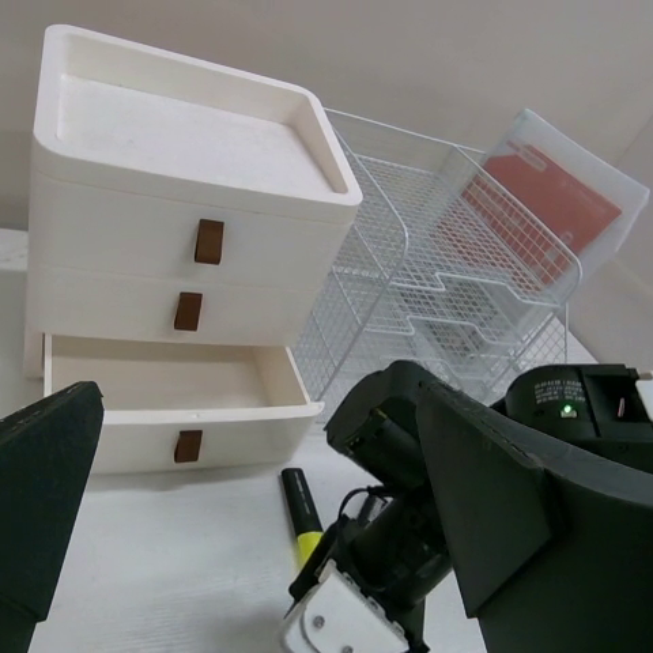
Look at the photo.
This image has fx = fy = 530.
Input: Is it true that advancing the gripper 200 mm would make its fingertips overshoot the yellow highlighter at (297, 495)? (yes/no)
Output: yes
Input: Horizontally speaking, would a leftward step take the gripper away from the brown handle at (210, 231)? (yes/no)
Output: no
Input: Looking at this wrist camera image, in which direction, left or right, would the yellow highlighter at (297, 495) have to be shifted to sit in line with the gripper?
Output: left
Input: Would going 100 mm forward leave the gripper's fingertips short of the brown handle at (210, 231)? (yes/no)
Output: yes
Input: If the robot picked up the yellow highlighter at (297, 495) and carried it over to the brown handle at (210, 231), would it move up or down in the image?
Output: up
